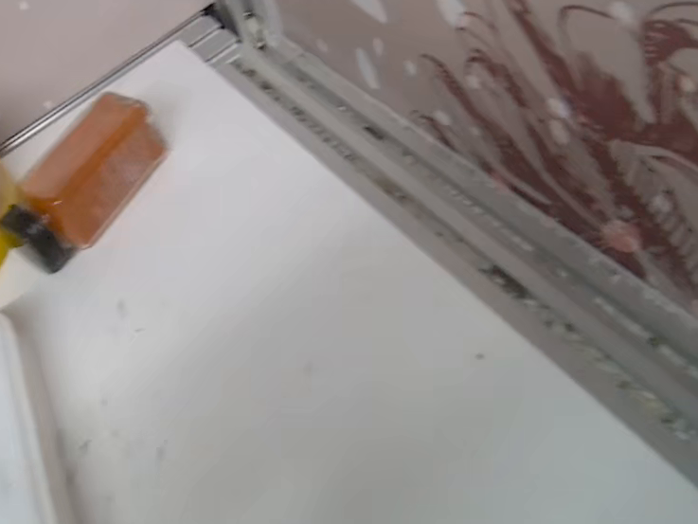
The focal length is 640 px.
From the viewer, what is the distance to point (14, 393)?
10.80 inches

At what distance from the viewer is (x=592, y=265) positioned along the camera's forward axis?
357 millimetres

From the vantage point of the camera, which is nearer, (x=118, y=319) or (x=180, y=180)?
(x=118, y=319)

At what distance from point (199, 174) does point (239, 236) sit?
5.8 centimetres

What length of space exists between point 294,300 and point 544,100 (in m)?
0.146

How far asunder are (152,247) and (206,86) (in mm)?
132

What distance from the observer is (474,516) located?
0.250 m

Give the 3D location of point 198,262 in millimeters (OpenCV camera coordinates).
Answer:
(-84, 0, 339)

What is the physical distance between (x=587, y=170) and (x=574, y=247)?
1.87 inches

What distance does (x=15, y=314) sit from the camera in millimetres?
339

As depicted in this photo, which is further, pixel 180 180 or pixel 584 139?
pixel 180 180

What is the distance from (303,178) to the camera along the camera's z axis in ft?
1.189

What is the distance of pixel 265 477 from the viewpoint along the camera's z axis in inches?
10.48

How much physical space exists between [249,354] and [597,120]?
0.182m

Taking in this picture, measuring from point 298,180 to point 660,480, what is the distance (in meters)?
0.210

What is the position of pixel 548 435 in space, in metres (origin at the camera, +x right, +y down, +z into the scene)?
(0.072, 0.061, 0.264)

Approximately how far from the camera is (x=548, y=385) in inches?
10.83

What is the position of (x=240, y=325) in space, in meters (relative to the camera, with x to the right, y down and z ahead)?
(-0.056, 0.029, 0.312)

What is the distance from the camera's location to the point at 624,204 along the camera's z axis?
12.87 inches

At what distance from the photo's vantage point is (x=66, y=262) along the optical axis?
352 millimetres
